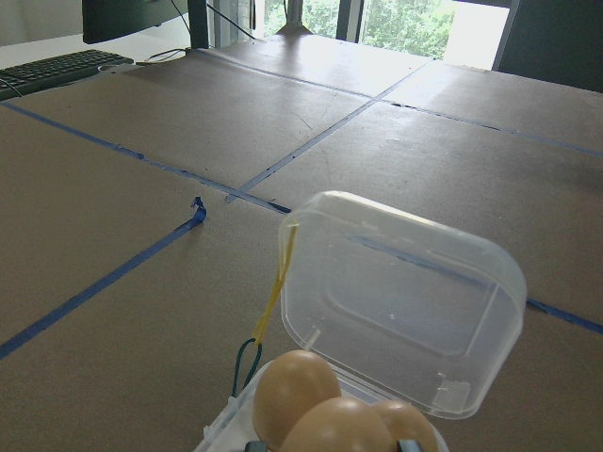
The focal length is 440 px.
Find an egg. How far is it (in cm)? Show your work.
Pixel: (298, 380)
Opposite edges: (253, 425), (325, 361)
Size in the image = √((325 - 253)² + (425 - 361)²) = 96 px
Physical size ≈ 4.4 cm
Distance = focal length × physical size / size in the image = 440 × 4.4 / 96 = 20.2 cm
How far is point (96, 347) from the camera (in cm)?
27.9
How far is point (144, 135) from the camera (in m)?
0.557
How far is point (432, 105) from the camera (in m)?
0.752
